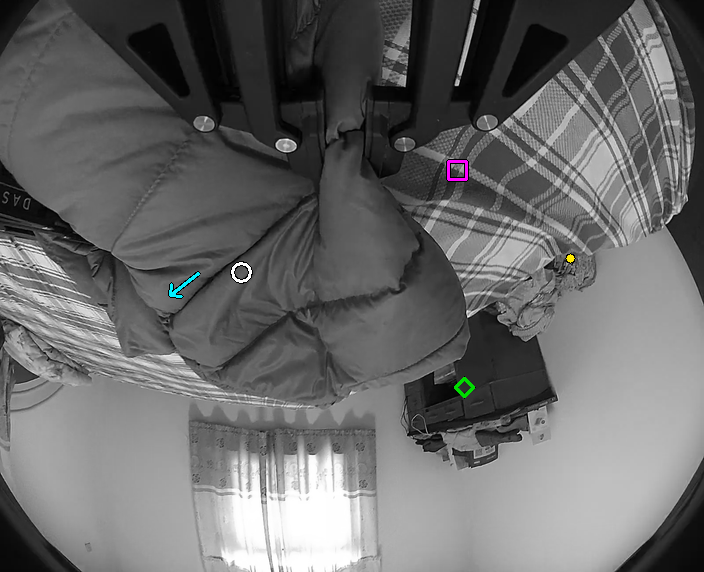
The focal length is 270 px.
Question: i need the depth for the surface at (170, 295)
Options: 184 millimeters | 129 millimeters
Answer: 129 millimeters

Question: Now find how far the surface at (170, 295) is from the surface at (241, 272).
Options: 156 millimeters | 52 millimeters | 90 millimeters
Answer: 52 millimeters

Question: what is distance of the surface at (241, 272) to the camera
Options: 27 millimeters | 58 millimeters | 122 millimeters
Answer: 122 millimeters

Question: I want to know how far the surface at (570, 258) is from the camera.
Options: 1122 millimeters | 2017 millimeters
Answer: 1122 millimeters

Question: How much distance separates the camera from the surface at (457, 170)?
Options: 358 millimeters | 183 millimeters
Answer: 183 millimeters

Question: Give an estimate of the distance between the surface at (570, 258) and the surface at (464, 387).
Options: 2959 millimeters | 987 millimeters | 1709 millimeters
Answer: 987 millimeters

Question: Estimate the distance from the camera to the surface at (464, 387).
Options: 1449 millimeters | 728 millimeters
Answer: 1449 millimeters

